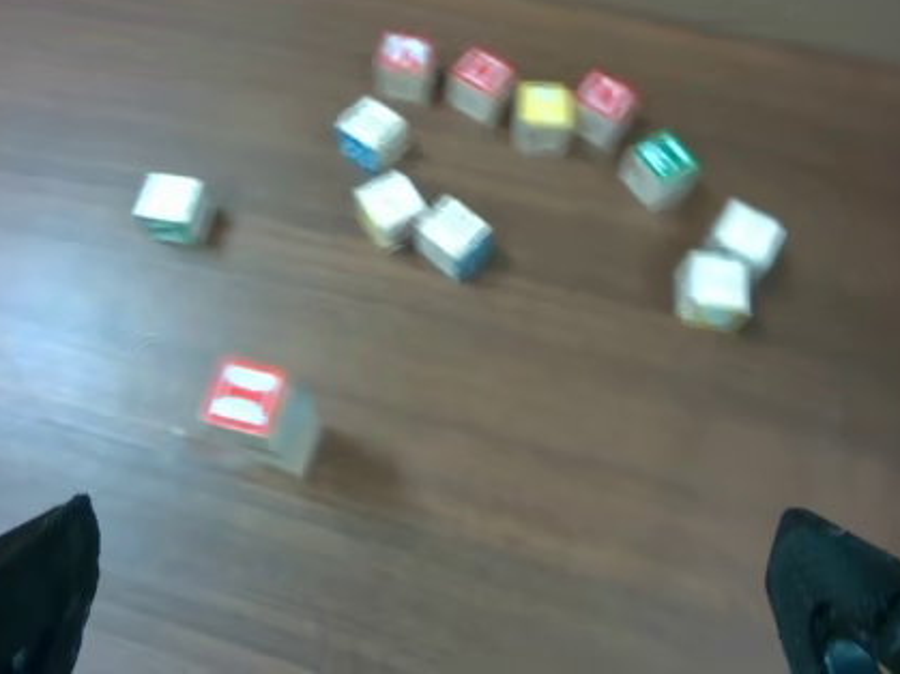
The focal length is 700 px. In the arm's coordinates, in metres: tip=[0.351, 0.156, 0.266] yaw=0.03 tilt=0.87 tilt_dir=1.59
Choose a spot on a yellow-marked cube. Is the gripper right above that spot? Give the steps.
Yellow-marked cube: pixel (542, 116)
Going straight down, the gripper lands at: (425, 594)
Gap right in the image ≈ 0.068 m
Gap up in the image ≈ 0.275 m
Image right, in the arm's axes = (cos(yaw), sin(yaw)) = (cos(0.03), sin(0.03)) = (1.000, 0.030)
Image up, in the arm's axes = (-sin(yaw), cos(yaw)) = (-0.030, 1.000)
Move = gap right · image right + gap up · image up = 0.068 · (1.000, 0.030) + 0.275 · (-0.030, 1.000) = (0.060, 0.277) m
Goal = tip + move = (0.351, 0.156) + (0.060, 0.277) = (0.411, 0.433) m
Distance to move = √(0.060² + 0.277²) = 0.283 m
Lined up (within 0.02 m)? 0.283 ≥ 0.02, so no
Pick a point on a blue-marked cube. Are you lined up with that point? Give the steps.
Blue-marked cube: pixel (370, 129)
Going straight down, the gripper lands at: (425, 594)
Gap right in the image ≈ -0.039 m
Gap up in the image ≈ 0.262 m
Image right, in the arm's axes = (cos(yaw), sin(yaw)) = (cos(0.03), sin(0.03)) = (1.000, 0.030)
Image up, in the arm's axes = (-sin(yaw), cos(yaw)) = (-0.030, 1.000)
Move = gap right · image right + gap up · image up = -0.039 · (1.000, 0.030) + 0.262 · (-0.030, 1.000) = (-0.047, 0.261) m
Goal = tip + move = (0.351, 0.156) + (-0.047, 0.261) = (0.304, 0.417) m
Distance to move = √((-0.047)² + 0.261²) = 0.265 m
Lined up (within 0.02 m)? 0.265 ≥ 0.02, so no
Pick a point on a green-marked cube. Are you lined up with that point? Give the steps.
Green-marked cube: pixel (658, 172)
Going straight down, the gripper lands at: (425, 594)
Gap right in the image ≈ 0.136 m
Gap up in the image ≈ 0.235 m
Image right, in the arm's axes = (cos(yaw), sin(yaw)) = (cos(0.03), sin(0.03)) = (1.000, 0.030)
Image up, in the arm's axes = (-sin(yaw), cos(yaw)) = (-0.030, 1.000)
Move = gap right · image right + gap up · image up = 0.136 · (1.000, 0.030) + 0.235 · (-0.030, 1.000) = (0.129, 0.239) m
Goal = tip + move = (0.351, 0.156) + (0.129, 0.239) = (0.480, 0.395) m
Distance to move = √(0.129² + 0.239²) = 0.272 m
Lined up (within 0.02 m)? 0.272 ≥ 0.02, so no
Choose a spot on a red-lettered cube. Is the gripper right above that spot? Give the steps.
Red-lettered cube: pixel (480, 82)
Going straight down, the gripper lands at: (425, 594)
Gap right in the image ≈ 0.030 m
Gap up in the image ≈ 0.303 m
Image right, in the arm's axes = (cos(yaw), sin(yaw)) = (cos(0.03), sin(0.03)) = (1.000, 0.030)
Image up, in the arm's axes = (-sin(yaw), cos(yaw)) = (-0.030, 1.000)
Move = gap right · image right + gap up · image up = 0.030 · (1.000, 0.030) + 0.303 · (-0.030, 1.000) = (0.021, 0.304) m
Goal = tip + move = (0.351, 0.156) + (0.021, 0.304) = (0.372, 0.460) m
Distance to move = √(0.021² + 0.304²) = 0.305 m
Lined up (within 0.02 m)? 0.305 ≥ 0.02, so no
